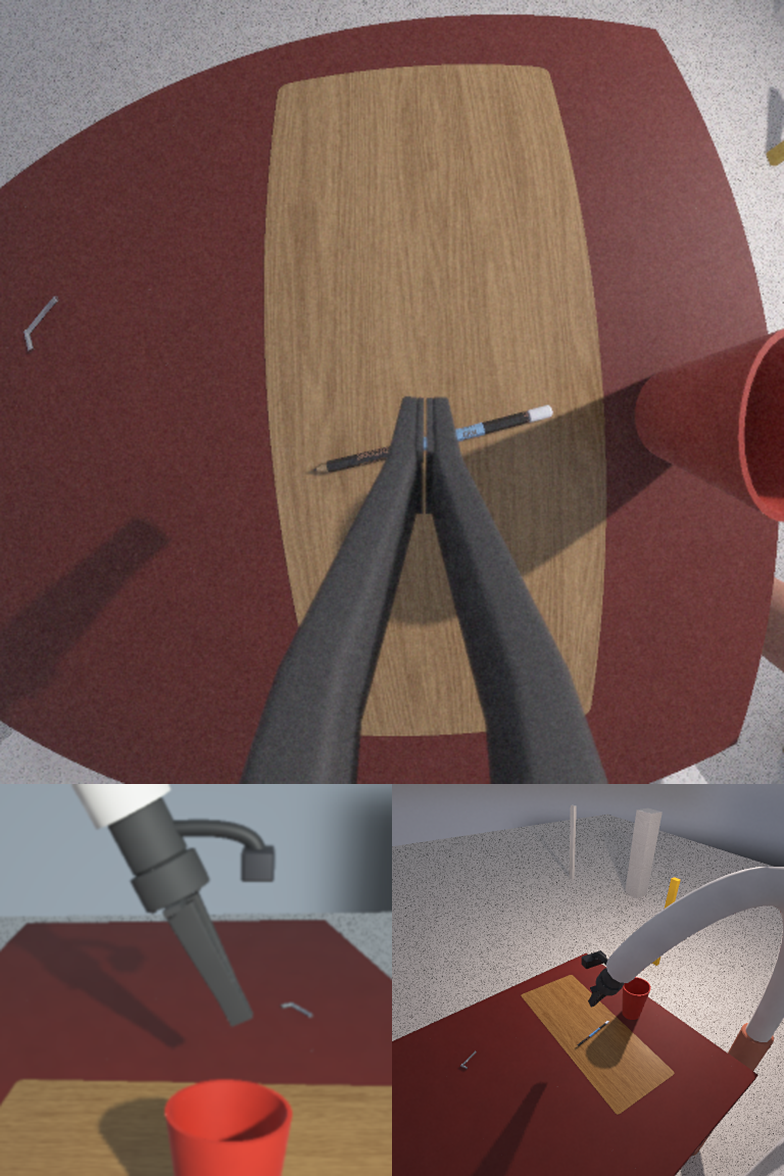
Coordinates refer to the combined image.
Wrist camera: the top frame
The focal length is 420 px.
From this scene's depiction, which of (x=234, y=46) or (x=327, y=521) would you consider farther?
(x=234, y=46)

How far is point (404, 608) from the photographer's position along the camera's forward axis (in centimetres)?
23.7

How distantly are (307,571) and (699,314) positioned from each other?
0.998 feet

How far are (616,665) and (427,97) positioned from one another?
0.421 m

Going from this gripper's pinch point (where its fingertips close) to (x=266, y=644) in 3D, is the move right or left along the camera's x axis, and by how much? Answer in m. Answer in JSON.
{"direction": "left", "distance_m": 0.101}

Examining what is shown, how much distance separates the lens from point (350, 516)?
0.240 metres

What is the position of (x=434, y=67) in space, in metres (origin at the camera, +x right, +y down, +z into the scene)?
(0.024, -0.234, 0.237)

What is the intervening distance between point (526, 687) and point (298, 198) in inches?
10.66

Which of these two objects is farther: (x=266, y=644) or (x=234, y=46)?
(x=234, y=46)

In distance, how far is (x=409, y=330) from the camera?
0.778 feet

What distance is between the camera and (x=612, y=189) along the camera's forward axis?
0.738 feet

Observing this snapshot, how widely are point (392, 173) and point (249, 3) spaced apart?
1.691 meters

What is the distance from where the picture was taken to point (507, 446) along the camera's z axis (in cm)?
23.1

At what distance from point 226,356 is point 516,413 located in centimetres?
17.9

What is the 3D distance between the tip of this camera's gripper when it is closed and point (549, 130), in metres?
0.234

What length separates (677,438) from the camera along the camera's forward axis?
167mm

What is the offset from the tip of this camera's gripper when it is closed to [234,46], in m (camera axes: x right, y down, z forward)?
(-0.606, -1.217, 0.933)

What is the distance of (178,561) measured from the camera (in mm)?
253

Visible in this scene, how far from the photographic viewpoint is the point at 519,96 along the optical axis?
0.231m

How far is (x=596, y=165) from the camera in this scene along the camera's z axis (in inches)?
8.89

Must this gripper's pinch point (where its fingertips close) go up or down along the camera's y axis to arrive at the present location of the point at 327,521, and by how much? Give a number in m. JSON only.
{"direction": "down", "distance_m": 0.067}

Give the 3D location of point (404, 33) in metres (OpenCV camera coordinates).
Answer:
(0.001, -0.276, 0.240)

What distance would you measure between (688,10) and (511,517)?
6.934ft

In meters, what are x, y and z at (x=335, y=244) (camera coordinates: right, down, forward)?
(-0.036, -0.089, 0.242)
